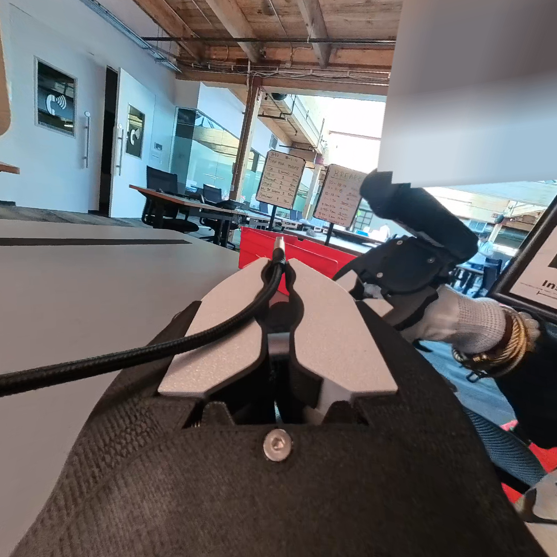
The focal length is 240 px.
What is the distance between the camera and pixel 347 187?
1436mm

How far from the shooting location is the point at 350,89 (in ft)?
12.293

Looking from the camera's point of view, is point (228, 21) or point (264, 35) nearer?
point (228, 21)

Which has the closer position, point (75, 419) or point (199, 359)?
point (199, 359)

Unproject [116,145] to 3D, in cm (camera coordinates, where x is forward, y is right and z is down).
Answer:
(412.8, -275.4, -226.6)

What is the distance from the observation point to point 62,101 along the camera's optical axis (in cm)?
356.2

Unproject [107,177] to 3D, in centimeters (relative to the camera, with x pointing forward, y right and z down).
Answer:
(443.6, -311.9, -184.6)

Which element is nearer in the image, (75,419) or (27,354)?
(75,419)

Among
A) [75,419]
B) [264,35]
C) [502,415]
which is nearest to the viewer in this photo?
[75,419]

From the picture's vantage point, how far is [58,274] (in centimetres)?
33.2

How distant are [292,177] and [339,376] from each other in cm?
161.8

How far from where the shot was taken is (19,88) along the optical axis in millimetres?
3161

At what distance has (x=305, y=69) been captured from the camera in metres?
3.916

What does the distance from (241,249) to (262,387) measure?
0.519 m

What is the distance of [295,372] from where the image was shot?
70 millimetres

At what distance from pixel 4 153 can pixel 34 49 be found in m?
1.403

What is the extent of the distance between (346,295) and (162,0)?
5880 millimetres

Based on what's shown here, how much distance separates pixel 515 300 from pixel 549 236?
0.416 feet

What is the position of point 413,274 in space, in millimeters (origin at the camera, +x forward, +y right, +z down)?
(203, 114, -3)

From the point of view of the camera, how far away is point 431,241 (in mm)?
200

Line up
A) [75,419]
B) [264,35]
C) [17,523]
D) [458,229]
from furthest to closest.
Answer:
[264,35] > [458,229] > [75,419] > [17,523]

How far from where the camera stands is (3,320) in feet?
0.716

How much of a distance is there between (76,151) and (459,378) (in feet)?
19.114
